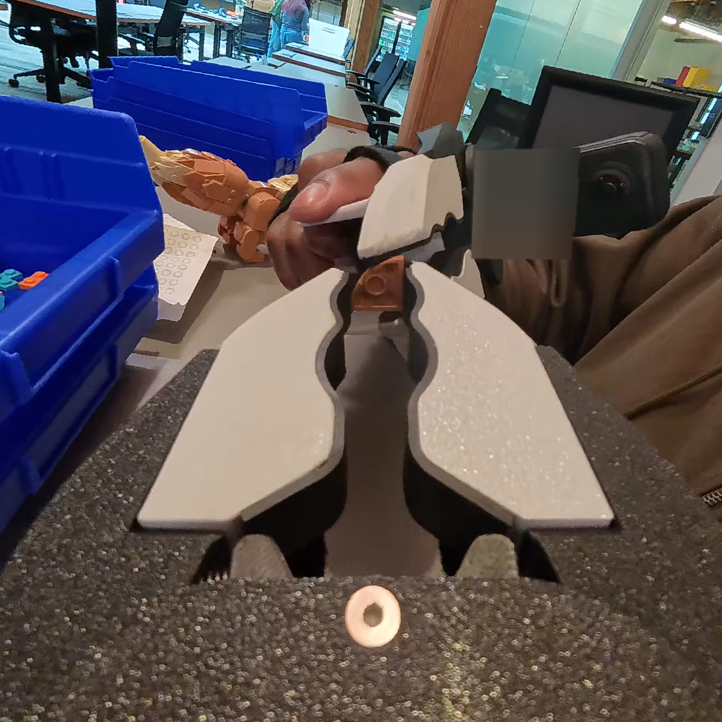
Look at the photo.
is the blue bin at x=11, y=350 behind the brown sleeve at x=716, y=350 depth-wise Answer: nope
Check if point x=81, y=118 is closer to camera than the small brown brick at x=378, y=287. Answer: nope
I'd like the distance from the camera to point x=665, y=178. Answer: 19.6 centimetres
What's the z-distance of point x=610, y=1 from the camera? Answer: 263.2 centimetres
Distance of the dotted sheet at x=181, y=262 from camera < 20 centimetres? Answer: nope
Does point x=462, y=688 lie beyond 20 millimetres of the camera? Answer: yep
